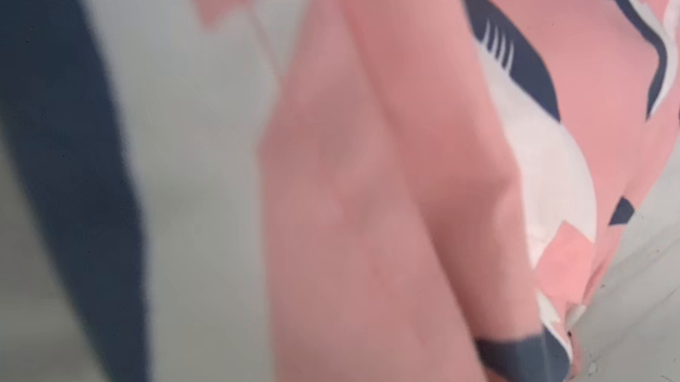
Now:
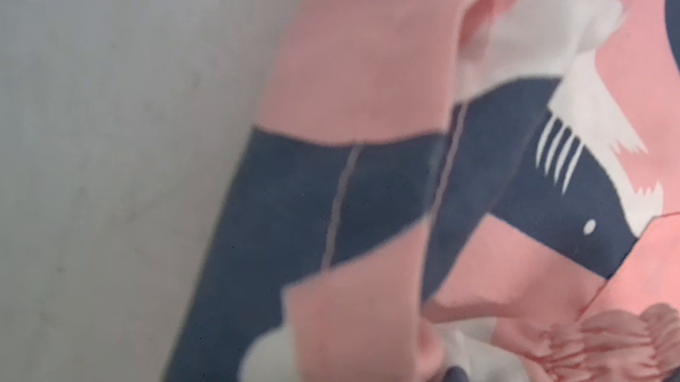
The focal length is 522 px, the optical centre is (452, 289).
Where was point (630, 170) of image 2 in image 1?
out of view
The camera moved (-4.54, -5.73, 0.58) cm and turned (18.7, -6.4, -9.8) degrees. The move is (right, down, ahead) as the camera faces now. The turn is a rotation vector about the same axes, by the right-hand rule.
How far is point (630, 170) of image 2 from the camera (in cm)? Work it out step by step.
Match in image 1: out of view, so can't triangulate
Depth ≈ 12.1 cm
